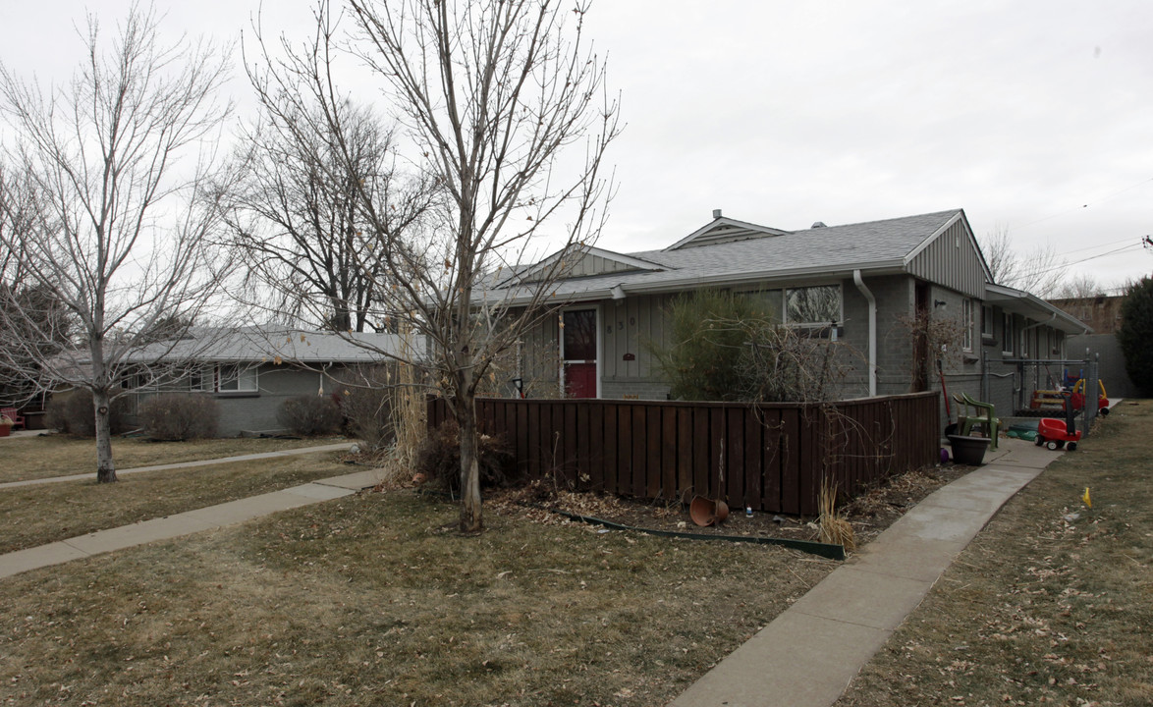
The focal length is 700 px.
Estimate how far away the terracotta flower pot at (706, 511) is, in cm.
637.9
